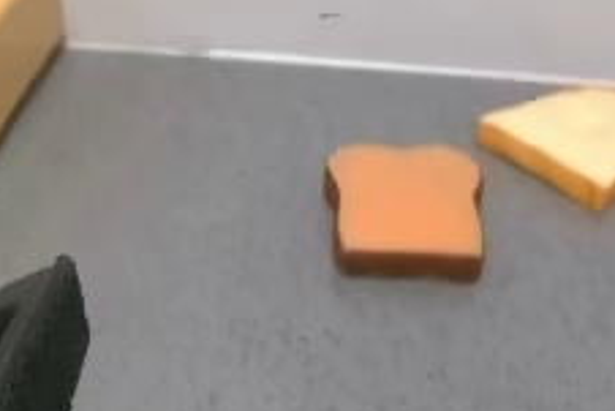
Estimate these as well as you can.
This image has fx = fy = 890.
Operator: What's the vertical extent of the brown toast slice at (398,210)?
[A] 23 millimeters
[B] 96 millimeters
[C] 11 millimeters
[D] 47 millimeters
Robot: [A]
